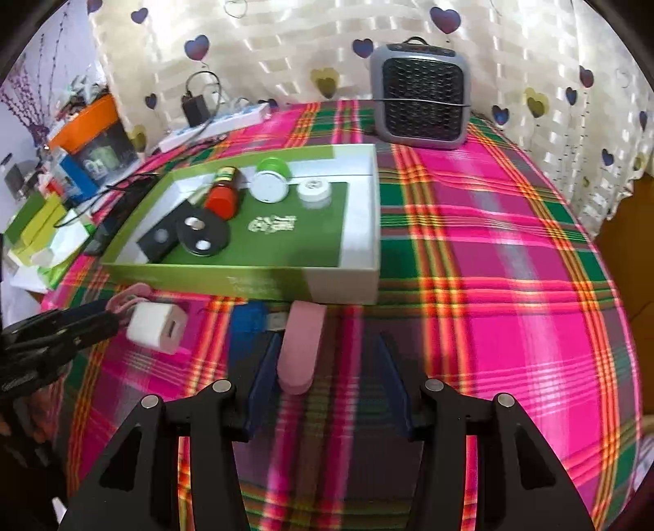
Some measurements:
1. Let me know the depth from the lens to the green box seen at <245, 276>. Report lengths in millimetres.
Somewhere near 140 millimetres.
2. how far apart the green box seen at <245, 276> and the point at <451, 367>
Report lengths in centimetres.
Best guess: 12.7 centimetres.
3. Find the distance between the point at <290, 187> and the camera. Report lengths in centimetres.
Roughly 23.3 centimetres from the viewpoint.
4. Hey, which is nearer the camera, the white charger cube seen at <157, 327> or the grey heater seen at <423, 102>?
The white charger cube sits closer.
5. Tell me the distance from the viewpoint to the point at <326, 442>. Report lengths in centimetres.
I'd estimate 10.5 centimetres.
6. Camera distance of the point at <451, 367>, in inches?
That's 4.6 inches.
